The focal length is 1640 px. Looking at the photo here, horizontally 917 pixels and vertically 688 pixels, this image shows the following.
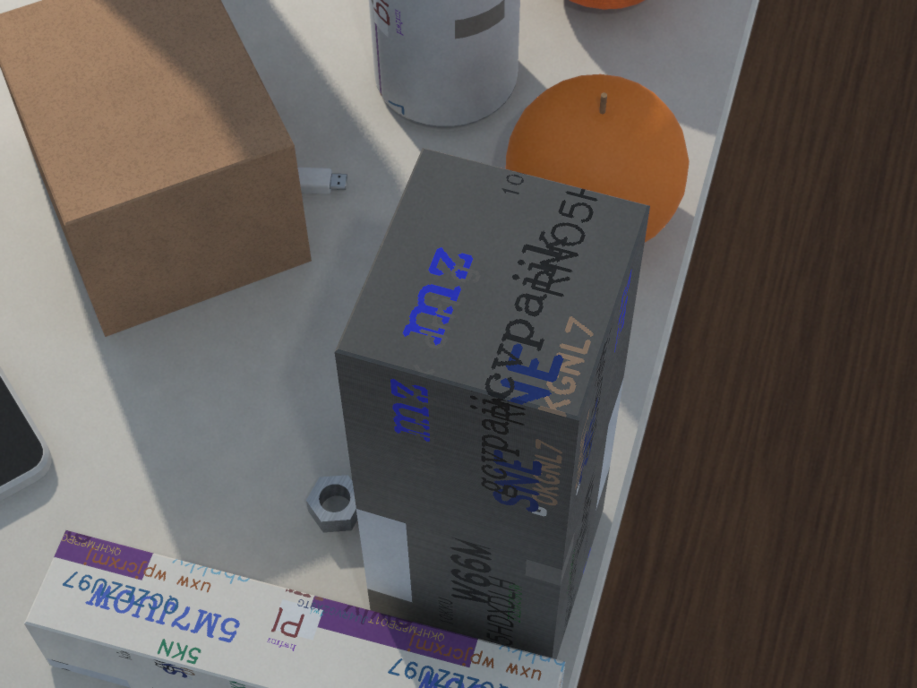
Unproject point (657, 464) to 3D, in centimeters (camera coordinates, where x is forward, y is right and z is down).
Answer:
(158.3, 19.3, 11.7)

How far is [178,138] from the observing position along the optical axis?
637 mm

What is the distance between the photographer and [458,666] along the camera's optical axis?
0.564 meters

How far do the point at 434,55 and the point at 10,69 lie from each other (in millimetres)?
175

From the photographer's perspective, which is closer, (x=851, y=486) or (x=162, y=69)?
(x=162, y=69)

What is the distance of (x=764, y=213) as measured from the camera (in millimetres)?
1738

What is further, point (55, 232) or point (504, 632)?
point (55, 232)

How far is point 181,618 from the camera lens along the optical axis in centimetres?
57.4

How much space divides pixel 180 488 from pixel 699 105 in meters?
0.294

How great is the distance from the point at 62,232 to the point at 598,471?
0.285 meters

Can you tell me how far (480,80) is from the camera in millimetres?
716

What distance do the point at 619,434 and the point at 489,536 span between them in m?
0.158

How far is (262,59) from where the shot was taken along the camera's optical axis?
76.5 cm

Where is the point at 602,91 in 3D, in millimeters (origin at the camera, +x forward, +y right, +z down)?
(663, 58, -102)

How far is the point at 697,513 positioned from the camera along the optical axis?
1.555m

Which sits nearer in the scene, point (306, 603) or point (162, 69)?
point (306, 603)

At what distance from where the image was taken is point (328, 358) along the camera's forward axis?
2.227ft
